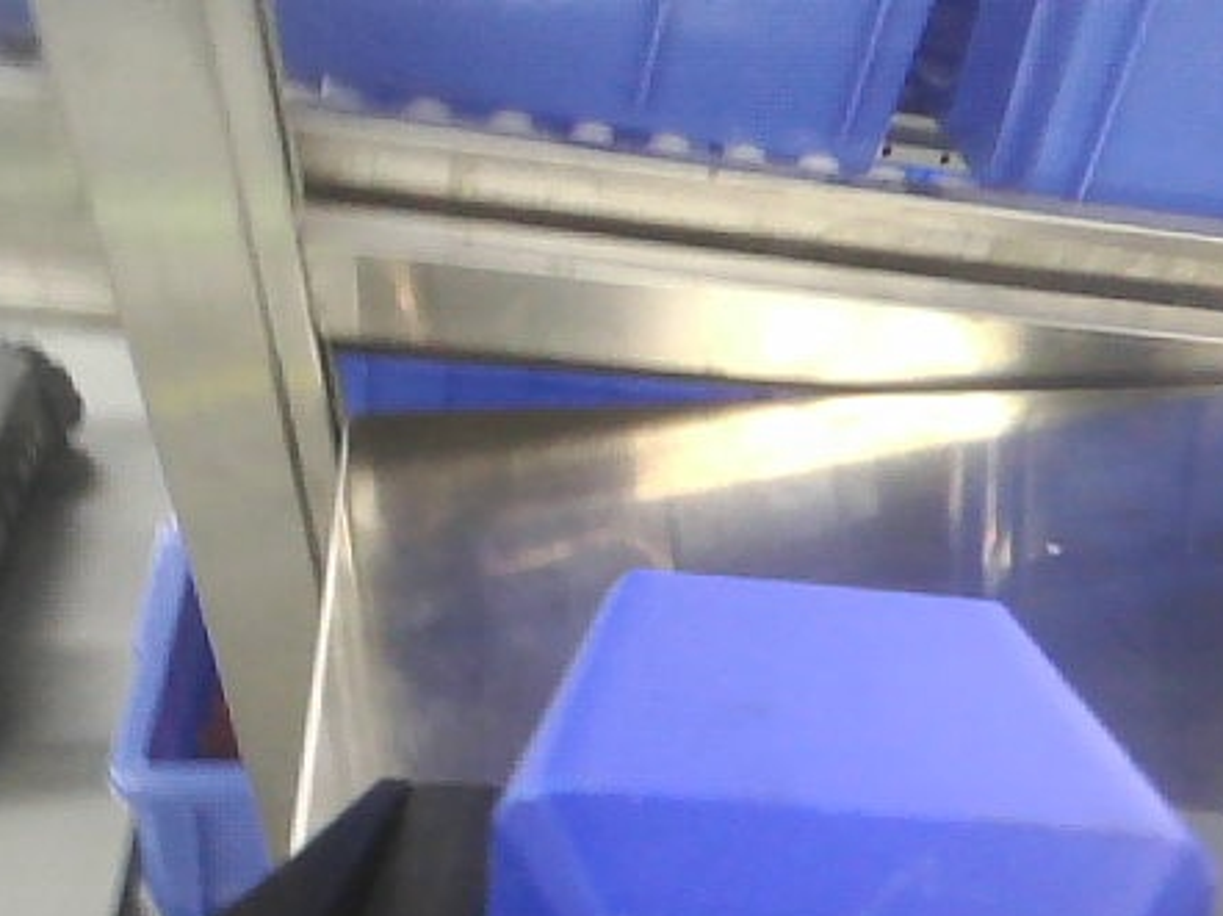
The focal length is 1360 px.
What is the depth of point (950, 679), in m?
0.109
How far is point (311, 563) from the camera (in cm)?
55.8
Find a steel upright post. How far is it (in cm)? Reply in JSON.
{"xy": [192, 416], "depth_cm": 50.7}
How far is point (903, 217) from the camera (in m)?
0.575
